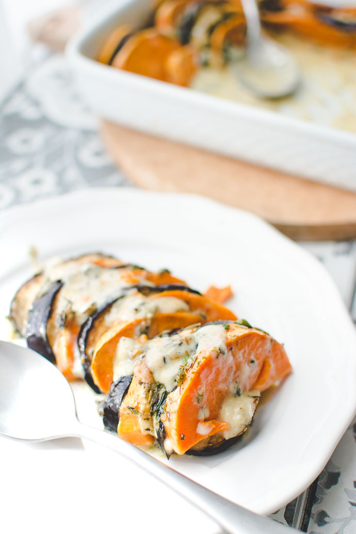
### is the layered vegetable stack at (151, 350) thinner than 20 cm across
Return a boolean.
True

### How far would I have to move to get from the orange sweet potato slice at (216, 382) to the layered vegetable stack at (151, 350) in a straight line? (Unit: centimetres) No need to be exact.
4 cm

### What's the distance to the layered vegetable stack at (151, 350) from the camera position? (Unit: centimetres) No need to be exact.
34 cm

